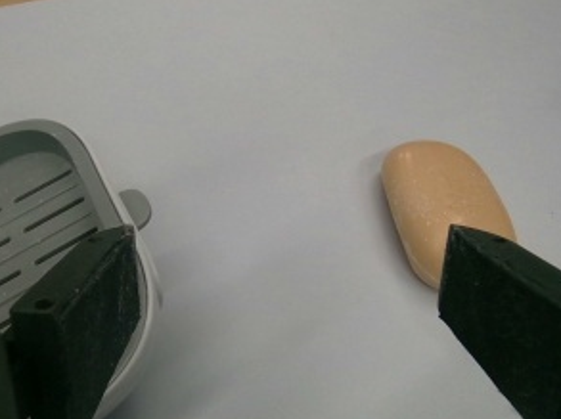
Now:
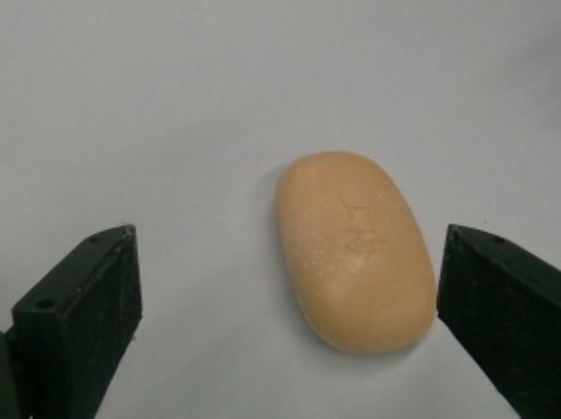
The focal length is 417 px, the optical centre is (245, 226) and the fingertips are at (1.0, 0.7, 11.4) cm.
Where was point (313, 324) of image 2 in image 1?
[419, 263]
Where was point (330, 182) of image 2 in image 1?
[431, 160]
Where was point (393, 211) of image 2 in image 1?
[482, 186]
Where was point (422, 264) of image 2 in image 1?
[507, 225]
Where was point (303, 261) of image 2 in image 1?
[413, 214]
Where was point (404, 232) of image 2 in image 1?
[493, 201]
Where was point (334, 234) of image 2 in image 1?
[438, 196]
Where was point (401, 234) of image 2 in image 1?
[490, 202]
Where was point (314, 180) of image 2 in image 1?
[418, 158]
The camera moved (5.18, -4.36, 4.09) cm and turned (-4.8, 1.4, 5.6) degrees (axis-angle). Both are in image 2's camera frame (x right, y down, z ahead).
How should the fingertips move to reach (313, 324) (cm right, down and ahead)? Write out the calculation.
In image 1: (419, 263)
Lens distortion: small
Corrected for the turn = (419, 263) rotated by (4.8, -1.4, -5.6) degrees = (408, 211)
Parallax in y = 211 - 324 = -113 px
Pixels from centre = 211 - 226 = -15 px
Depth = (focal length · move down - pixels from centre · move ahead) / parallax = (417 · (-4.36) - (-15) · 4.09) / (-113) = (-1818.12 - (-61.35)) / (-113) = -1756.77 / (-113) = 15.5 cm
Right of the camera = (x - centre x) · depth / focal length = (313 - 245) · 15.5 / 417 = 2.5 cm
Down from the camera = (y - centre y) · depth / focal length = (324 - 226) · 15.5 / 417 = 3.6 cm
From the fingertips = (right, down, depth) - fingertips = (2.5, 3.6, 15.5) - (1.0, 0.7, 11.4) = (1.5, 2.9, 4.1) cm
Would the fingertips close on that exact spot? no
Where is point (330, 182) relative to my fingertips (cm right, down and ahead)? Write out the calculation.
In image 1: (431, 160)
Lens distortion: small
Corrected for the turn = (431, 160) rotated by (4.8, -1.4, -5.6) degrees = (413, 107)
Parallax in x = 413 - 330 = 83 px
Pixels from centre = 413 - 245 = 168 px
Depth = (focal length · move right - pixels from centre · move ahead) / parallax = (417 · 5.18 - 168 · 4.09) / 83 = (2160.06 - 687.12) / 83 = 1472.94 / 83 = 17.7 cm
Right of the camera = (x - centre x) · depth / focal length = (330 - 245) · 17.7 / 417 = 3.6 cm
Down from the camera = (y - centre y) · depth / focal length = (182 - 226) · 17.7 / 417 = -1.9 cm
From the fingertips = (right, down, depth) - fingertips = (3.6, -1.9, 17.7) - (1.0, 0.7, 11.4) = (2.6, -2.6, 6.3) cm
Would the fingertips close on that exact spot? no
